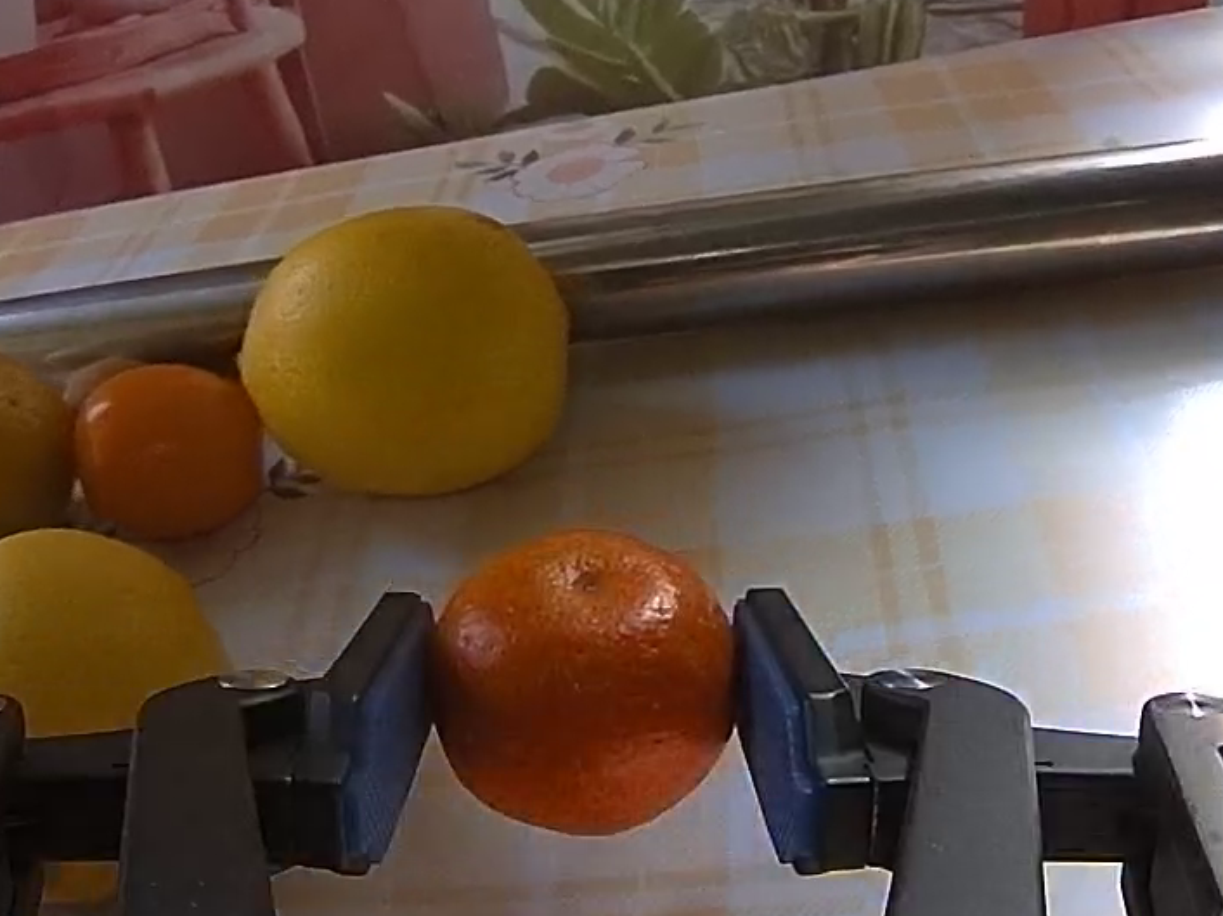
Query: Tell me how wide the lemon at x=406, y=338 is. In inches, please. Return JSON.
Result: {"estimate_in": 2.4}
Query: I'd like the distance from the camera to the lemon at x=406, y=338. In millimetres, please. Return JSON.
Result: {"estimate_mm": 227}
